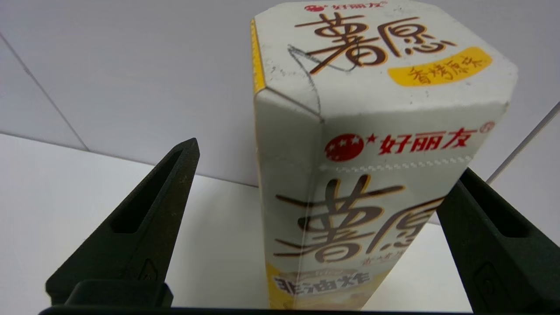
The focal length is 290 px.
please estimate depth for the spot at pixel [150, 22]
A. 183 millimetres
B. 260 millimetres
A. 183 millimetres
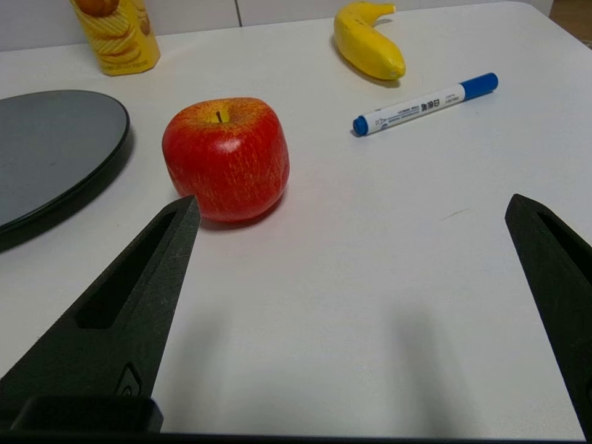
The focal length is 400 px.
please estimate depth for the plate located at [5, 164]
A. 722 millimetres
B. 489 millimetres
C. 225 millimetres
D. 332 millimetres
D. 332 millimetres
